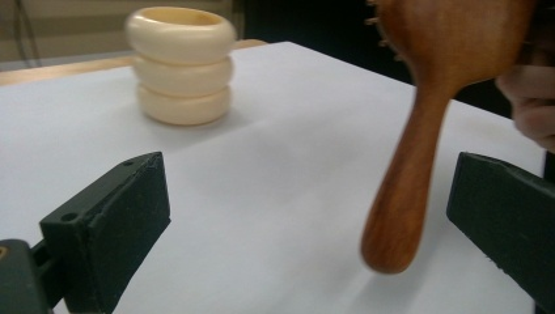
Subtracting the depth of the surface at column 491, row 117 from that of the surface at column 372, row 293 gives -25.6 cm.
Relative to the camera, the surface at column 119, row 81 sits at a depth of 37.2 cm.
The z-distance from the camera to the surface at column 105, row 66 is 45.5 cm.
